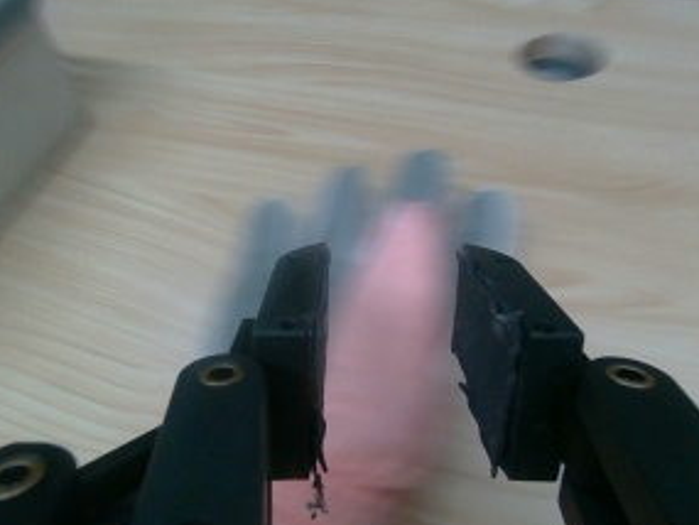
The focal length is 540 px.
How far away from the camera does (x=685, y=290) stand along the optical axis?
22.5cm

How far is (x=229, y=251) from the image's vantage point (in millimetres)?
261

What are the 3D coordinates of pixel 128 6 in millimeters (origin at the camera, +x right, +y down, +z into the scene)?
(-176, -205, 421)

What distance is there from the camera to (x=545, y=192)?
0.263 m

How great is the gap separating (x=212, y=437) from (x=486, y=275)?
5.5 centimetres

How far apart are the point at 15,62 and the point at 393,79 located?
0.207 m

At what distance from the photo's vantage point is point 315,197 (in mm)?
274

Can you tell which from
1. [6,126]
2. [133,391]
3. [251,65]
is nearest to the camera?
[133,391]

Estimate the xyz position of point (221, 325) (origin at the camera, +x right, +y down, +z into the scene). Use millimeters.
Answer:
(-57, 28, 235)

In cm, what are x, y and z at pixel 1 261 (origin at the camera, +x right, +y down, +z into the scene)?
(-18.0, -0.1, 27.1)

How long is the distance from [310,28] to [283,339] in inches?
13.71

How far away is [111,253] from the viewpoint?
0.267 m

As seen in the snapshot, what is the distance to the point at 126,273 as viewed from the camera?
0.258 meters

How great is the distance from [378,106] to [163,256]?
15.1 centimetres

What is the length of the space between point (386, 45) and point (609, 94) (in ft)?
0.462

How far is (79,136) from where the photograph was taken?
1.072 feet

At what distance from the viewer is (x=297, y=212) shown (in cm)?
26.8

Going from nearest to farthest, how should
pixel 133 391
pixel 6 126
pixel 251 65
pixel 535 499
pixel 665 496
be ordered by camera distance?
pixel 665 496, pixel 535 499, pixel 133 391, pixel 6 126, pixel 251 65

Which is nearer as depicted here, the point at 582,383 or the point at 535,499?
the point at 582,383

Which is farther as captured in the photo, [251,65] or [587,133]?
[251,65]

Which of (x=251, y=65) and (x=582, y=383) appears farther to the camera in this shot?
(x=251, y=65)

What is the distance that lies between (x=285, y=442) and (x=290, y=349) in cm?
1.5

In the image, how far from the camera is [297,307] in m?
0.082
